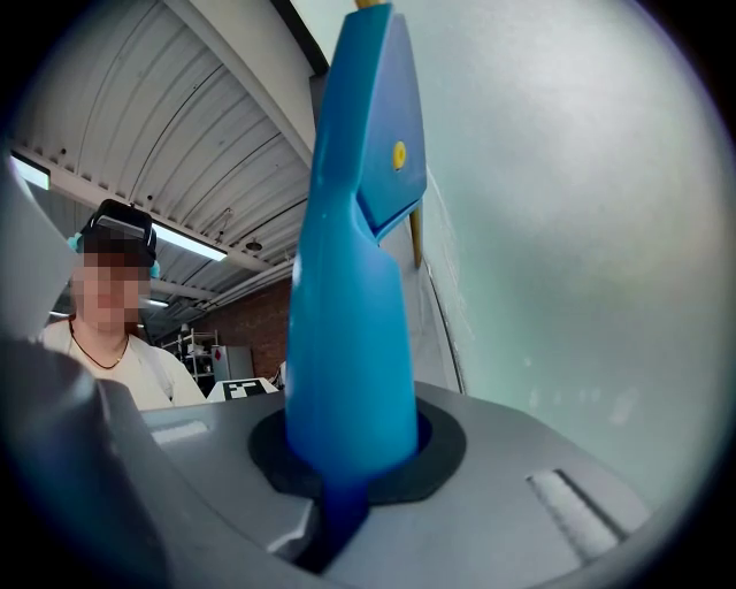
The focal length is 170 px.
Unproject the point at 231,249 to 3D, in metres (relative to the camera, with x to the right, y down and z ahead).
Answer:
(-1.944, -0.567, 2.107)

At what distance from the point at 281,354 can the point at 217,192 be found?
236.7cm

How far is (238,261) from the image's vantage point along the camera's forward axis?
88.13 inches

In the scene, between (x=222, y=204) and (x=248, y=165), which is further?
(x=222, y=204)

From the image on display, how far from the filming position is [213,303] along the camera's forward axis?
2.83m

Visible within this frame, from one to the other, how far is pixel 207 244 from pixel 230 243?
567mm

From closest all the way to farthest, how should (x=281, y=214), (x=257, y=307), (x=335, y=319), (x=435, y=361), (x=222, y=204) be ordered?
(x=335, y=319) → (x=435, y=361) → (x=222, y=204) → (x=281, y=214) → (x=257, y=307)

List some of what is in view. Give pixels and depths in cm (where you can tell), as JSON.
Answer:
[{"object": "blue handle", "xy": [352, 322], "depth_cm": 5.2}, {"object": "glass", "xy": [575, 229]}]

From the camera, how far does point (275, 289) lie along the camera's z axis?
2811 mm

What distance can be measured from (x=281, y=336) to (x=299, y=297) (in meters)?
2.97

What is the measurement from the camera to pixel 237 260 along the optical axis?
7.267 ft

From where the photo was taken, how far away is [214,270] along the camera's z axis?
7.982 feet

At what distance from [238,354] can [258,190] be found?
2508mm

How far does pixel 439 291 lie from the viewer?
0.20 meters

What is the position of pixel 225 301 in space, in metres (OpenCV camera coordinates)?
(-2.835, 0.277, 2.940)

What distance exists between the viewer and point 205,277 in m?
2.51

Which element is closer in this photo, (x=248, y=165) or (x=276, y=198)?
(x=248, y=165)

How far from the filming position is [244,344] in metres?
2.75
